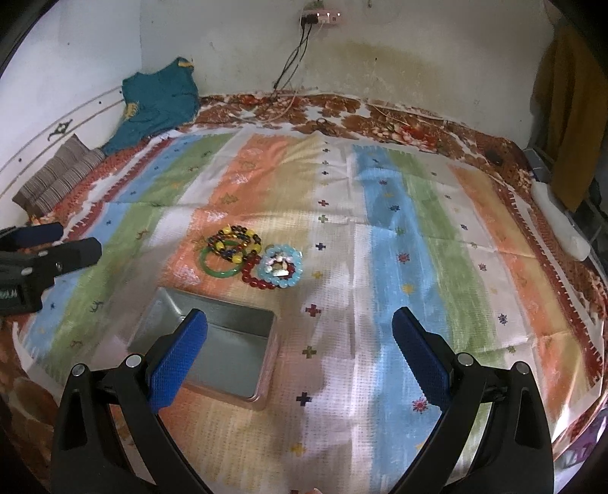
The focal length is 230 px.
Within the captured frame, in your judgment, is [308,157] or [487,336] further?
[308,157]

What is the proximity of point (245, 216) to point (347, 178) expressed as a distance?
0.824ft

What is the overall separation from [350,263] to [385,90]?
0.889m

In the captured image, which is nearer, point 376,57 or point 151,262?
point 151,262

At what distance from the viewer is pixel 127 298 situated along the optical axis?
265mm

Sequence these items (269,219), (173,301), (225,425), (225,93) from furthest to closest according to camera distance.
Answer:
(225,93) → (269,219) → (173,301) → (225,425)

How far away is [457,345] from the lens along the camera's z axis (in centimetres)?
25.3

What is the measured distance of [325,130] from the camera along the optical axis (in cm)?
71.3

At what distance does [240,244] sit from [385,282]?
22.9cm

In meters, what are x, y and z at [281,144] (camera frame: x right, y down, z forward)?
(-0.062, -0.291, 0.607)

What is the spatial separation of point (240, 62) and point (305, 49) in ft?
0.991

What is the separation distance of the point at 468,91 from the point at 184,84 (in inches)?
52.11

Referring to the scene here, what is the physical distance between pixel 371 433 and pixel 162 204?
519 millimetres

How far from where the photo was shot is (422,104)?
80.0cm

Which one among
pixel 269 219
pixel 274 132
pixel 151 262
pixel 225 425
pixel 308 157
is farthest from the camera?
pixel 274 132

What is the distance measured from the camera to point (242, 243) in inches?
14.20

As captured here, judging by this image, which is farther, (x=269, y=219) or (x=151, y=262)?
(x=269, y=219)

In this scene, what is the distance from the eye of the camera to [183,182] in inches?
18.45

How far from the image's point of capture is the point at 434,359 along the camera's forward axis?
0.069 metres

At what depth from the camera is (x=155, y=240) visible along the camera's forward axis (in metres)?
0.346

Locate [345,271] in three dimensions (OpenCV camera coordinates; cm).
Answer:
(6.0, 3.3, 33.5)

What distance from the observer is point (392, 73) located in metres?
0.733

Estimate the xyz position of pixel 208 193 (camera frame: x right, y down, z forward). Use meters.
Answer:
(-0.198, -0.115, 0.450)
